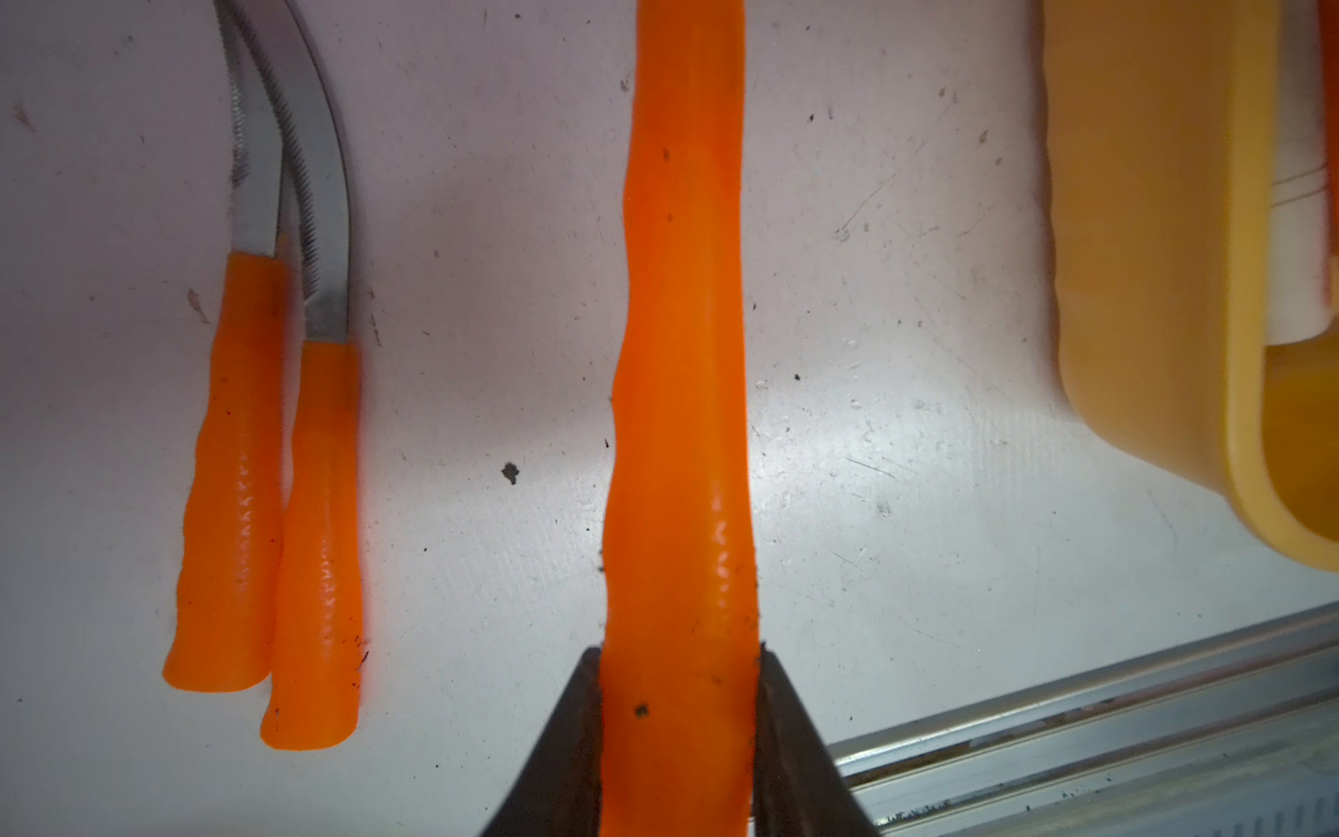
Q: Looking at this picture, how long is the orange-handled sickle located at (234, 507)?
A: 0.142 m
Q: How far away does the orange-handled sickle located at (234, 507) sit from the point where this was shot?
A: 0.154 m
